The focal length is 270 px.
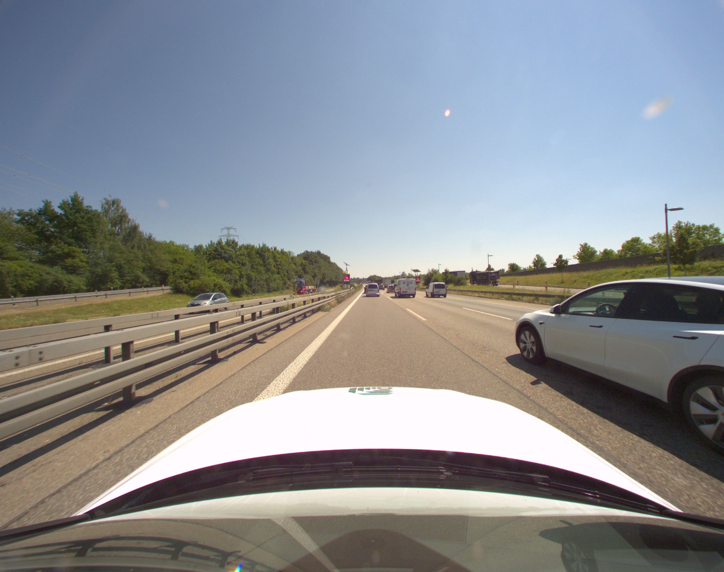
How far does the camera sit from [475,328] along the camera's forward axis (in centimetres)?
919

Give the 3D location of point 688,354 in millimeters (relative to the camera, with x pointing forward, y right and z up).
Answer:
(2664, 3157, -677)

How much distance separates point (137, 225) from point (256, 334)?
65.0 meters

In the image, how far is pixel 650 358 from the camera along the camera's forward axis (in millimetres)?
3003

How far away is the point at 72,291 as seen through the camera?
40095 millimetres

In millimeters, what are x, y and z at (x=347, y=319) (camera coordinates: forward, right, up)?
(12452, -924, -1567)

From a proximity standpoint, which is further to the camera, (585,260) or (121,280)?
(585,260)

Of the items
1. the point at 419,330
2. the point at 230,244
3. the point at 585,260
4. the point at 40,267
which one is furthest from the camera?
the point at 230,244

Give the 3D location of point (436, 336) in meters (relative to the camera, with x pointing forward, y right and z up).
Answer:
(7.91, 2.03, -1.51)

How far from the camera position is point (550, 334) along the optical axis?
463 centimetres

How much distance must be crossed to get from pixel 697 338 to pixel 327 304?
1617cm

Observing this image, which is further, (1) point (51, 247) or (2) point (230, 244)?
(2) point (230, 244)

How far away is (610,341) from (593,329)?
29cm

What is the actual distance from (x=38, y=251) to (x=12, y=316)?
1124 inches

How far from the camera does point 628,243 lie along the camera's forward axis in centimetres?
6537

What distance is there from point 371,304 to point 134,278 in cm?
5737

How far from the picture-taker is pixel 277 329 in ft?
31.7

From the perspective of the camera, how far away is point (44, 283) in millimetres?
36262

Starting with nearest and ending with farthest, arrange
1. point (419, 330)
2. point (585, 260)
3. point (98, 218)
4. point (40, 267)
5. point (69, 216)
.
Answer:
1. point (419, 330)
2. point (40, 267)
3. point (69, 216)
4. point (98, 218)
5. point (585, 260)

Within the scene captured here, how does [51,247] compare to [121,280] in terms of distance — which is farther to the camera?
[121,280]

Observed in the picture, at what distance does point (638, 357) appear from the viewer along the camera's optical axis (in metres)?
3.14

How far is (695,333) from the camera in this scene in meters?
2.65

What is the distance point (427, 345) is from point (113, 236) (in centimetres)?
7312
